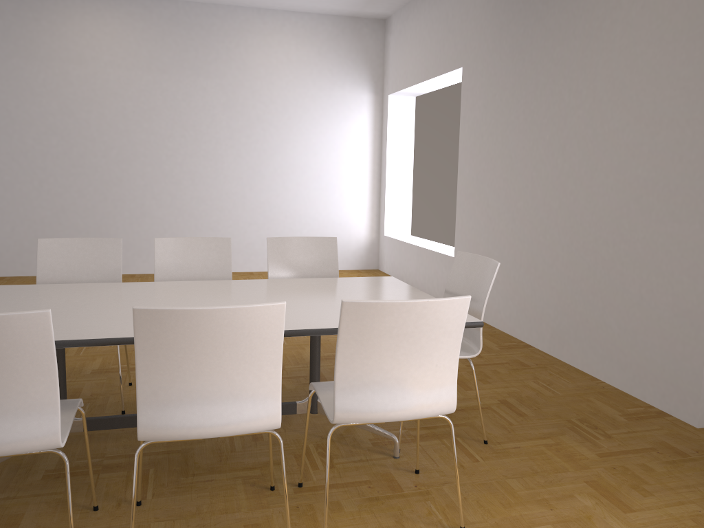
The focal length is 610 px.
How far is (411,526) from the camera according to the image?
235 centimetres

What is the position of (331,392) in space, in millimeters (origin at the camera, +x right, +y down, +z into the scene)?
(-84, 566, 2446)

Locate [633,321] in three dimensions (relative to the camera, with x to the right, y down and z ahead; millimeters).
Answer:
(1771, 441, 3834)

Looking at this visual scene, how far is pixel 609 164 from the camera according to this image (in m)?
4.04

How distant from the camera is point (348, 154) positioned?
855 cm

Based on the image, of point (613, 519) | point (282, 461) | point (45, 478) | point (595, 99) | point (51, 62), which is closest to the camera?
point (282, 461)

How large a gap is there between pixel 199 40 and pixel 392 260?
3.81m

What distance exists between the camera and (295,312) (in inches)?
108

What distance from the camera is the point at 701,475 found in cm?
282

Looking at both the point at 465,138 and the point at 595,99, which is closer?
the point at 595,99

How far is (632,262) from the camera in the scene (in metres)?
3.83

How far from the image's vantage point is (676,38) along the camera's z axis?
348 centimetres

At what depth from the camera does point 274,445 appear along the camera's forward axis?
3027 mm

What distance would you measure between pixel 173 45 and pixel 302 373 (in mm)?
5382

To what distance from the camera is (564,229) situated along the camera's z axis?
4.53 metres

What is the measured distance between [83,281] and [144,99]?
15.5 ft

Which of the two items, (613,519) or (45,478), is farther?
(45,478)

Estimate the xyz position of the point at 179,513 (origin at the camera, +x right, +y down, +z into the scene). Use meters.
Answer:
(-0.68, 1.04, 2.40)

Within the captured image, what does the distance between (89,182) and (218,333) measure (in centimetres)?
656

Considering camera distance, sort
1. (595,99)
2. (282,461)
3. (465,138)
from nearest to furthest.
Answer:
(282,461), (595,99), (465,138)

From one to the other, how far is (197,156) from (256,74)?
1.33m

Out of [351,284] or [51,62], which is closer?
[351,284]

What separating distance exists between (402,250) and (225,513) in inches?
224
